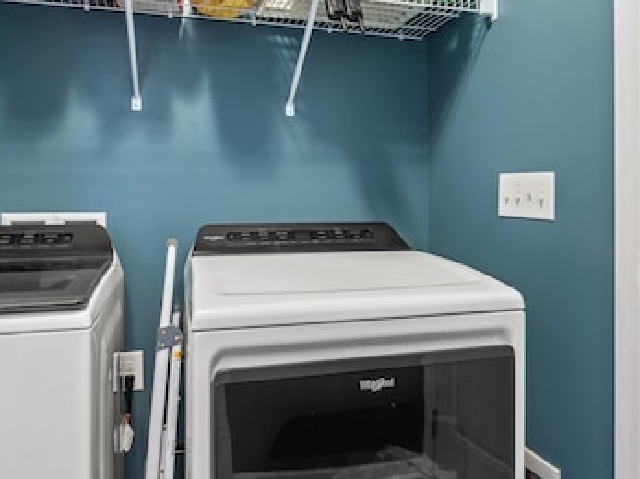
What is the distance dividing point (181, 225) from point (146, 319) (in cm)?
34

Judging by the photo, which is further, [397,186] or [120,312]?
[397,186]

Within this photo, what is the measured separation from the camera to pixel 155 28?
5.30 feet

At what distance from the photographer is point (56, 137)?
157cm

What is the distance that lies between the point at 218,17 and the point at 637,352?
1.50 metres

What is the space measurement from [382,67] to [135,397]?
4.87 feet

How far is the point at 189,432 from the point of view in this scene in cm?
97

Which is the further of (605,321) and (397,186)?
(397,186)

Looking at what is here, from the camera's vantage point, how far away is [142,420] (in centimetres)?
174

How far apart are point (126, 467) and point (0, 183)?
100 centimetres

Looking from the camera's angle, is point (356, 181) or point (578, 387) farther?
point (356, 181)

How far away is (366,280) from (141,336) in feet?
3.08

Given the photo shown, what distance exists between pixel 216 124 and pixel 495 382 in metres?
1.20

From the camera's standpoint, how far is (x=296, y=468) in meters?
0.99

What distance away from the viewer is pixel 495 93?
1502mm

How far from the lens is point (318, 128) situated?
71.8 inches

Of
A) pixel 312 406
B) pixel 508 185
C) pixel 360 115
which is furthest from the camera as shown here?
pixel 360 115

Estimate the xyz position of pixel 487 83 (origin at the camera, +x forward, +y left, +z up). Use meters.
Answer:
(1.53, -0.53, 0.49)

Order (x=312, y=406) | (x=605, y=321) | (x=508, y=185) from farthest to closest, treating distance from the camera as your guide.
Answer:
(x=508, y=185)
(x=605, y=321)
(x=312, y=406)

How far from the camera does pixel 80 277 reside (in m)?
1.07

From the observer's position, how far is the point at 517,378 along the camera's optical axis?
1.08m

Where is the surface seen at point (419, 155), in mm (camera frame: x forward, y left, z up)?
(1957, -394, 341)

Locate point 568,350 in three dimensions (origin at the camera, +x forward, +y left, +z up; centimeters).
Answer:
(129, -63, -28)
